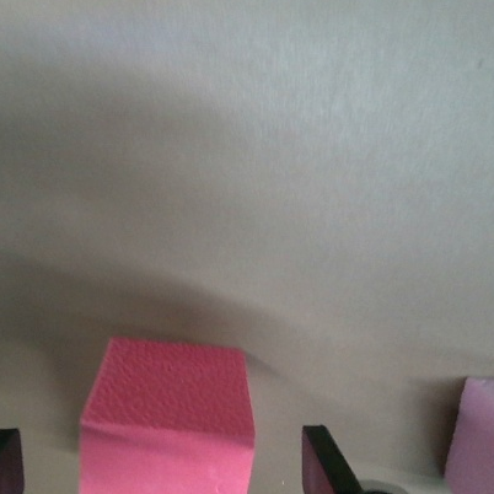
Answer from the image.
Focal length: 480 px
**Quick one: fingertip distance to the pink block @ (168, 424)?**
9 millimeters.

